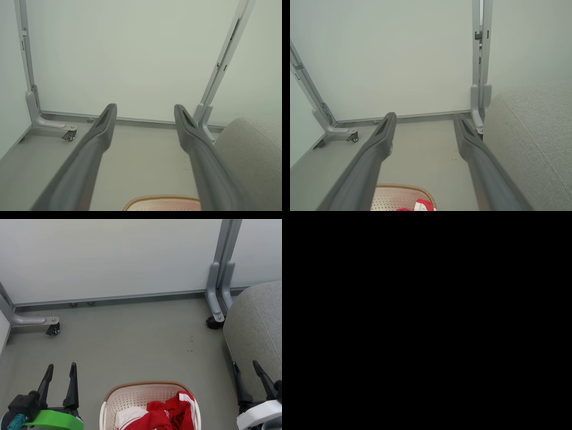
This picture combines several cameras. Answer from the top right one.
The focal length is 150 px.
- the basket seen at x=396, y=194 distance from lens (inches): 17.7
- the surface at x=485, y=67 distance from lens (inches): 29.5
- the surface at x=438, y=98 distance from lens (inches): 33.5
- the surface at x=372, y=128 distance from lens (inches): 38.4
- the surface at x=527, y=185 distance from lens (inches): 11.2
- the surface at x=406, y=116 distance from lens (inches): 36.3
